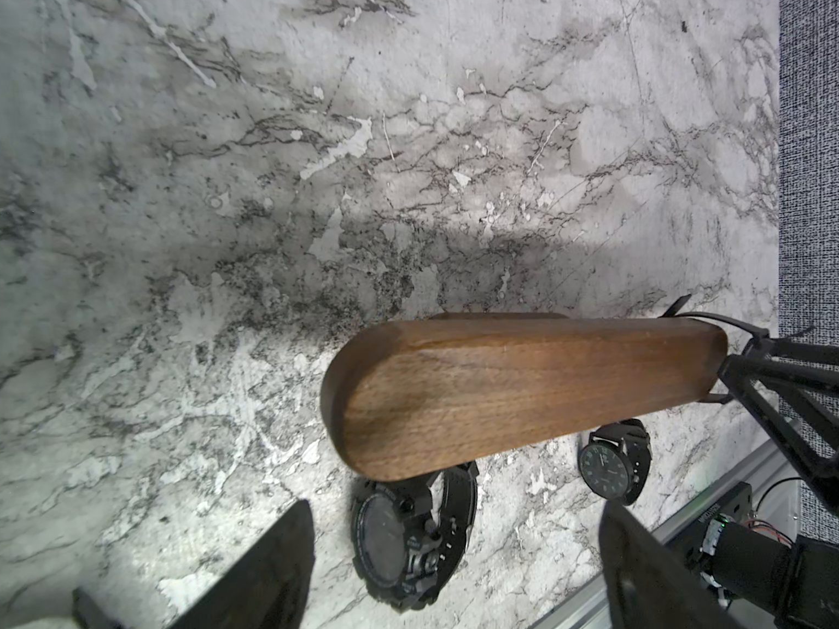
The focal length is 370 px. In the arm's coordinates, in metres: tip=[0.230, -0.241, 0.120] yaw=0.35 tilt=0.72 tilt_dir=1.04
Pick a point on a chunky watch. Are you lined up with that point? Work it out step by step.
Chunky watch: at (414, 543)
Where the gripper would land if it went straight down: (399, 474)
Offset right in the image ≈ 0.021 m
Offset up in the image ≈ -0.045 m
Image right, in the arm's axes = (cos(yaw), sin(yaw)) = (cos(0.35), sin(0.35)) = (0.939, 0.343)
Image up, in the arm's axes = (-sin(yaw), cos(yaw)) = (-0.343, 0.939)
Move = offset right · image right + offset up · image up = 0.021 · (0.939, 0.343) + (-0.045) · (-0.343, 0.939) = (0.035, -0.035) m
Goal = tip + move = (0.230, -0.241) + (0.035, -0.035) = (0.265, -0.276) m
Distance to move = √(0.035² + (-0.035)²) = 0.049 m
Lined up (within 0.02 m)? 0.049 ≥ 0.02, so no
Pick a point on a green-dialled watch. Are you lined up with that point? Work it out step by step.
Green-dialled watch: at (615, 467)
Where the gripper would land if it went straight down: (399, 474)
Offset right in the image ≈ 0.194 m
Offset up in the image ≈ -0.062 m
Image right, in the arm's axes = (cos(yaw), sin(yaw)) = (cos(0.35), sin(0.35)) = (0.939, 0.343)
Image up, in the arm's axes = (-sin(yaw), cos(yaw)) = (-0.343, 0.939)
Move = offset right · image right + offset up · image up = 0.194 · (0.939, 0.343) + (-0.062) · (-0.343, 0.939) = (0.203, 0.008) m
Goal = tip + move = (0.230, -0.241) + (0.203, 0.008) = (0.433, -0.233) m
Distance to move = √(0.203² + 0.008²) = 0.203 m
Lined up (within 0.02 m)? 0.203 ≥ 0.02, so no
